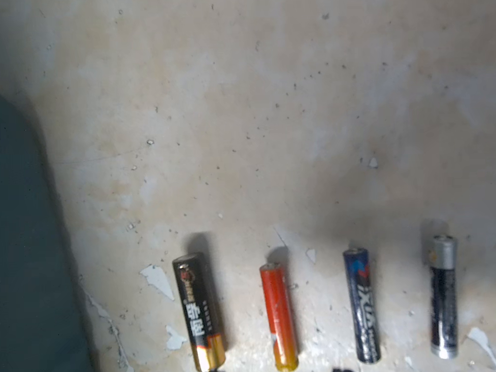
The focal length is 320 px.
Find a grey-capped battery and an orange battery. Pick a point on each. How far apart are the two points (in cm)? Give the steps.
Grey-capped battery: at (441, 258), depth ≈ 11.7 cm
Orange battery: at (272, 270), depth ≈ 13.5 cm
Difference in the image plane ≈ 6.1 cm
Depth difference = 13.5 − 11.7 = 1.8 cm
Straight-line distance = √(difference in the image plane² + depth difference²) = √(6.1² + 1.8²) = 6.4 cm
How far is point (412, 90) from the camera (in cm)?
12.1
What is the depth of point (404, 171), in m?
0.12
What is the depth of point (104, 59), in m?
0.15
